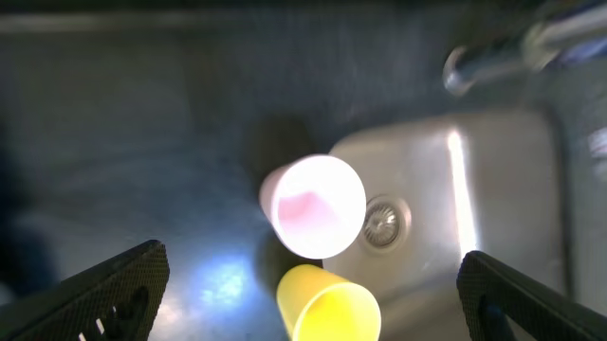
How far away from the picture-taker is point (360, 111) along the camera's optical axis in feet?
1.180

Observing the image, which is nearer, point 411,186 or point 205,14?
point 205,14

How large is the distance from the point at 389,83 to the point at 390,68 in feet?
0.062

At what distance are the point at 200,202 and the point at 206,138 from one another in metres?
0.059

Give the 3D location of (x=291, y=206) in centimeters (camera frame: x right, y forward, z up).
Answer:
(-0.5, 31.0, -3.5)

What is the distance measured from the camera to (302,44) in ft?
1.075

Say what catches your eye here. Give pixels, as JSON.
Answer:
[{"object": "pink cup", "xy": [313, 206]}]

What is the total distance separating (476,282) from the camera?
88mm

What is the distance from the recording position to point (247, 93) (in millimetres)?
304

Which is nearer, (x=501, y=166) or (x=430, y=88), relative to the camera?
(x=430, y=88)

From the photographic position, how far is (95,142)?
0.822 ft

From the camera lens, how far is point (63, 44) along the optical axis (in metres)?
0.241

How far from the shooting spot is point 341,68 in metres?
0.349

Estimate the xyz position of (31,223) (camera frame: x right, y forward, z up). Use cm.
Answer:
(-20.3, 23.4, -4.0)

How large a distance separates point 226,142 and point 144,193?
85 millimetres

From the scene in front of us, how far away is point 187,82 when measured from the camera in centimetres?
28.0

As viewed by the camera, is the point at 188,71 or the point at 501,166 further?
the point at 501,166

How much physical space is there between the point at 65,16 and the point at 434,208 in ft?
1.429
